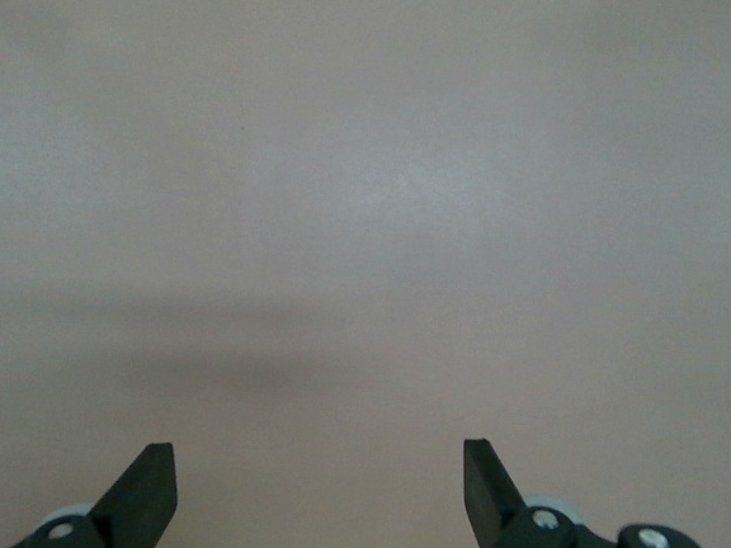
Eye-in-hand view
[INFO] the spot at [364, 378] distance to camera (mm): 654
[INFO] sensor-to-spot at [32, 310] distance (mm): 624
[INFO] the spot at [69, 405] observed depth (mm): 637
[INFO] the spot at [616, 329] depth (mm): 665
[INFO] the spot at [571, 169] distance from lens (mm): 644
